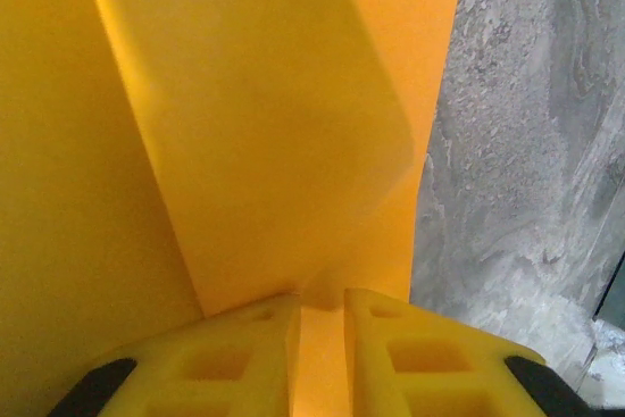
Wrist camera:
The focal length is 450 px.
required vertical TCP shift to the paper near (225, 77), wrist frame (metres): 0.05 up
the paper near (225, 77) left-right relation to gripper: left
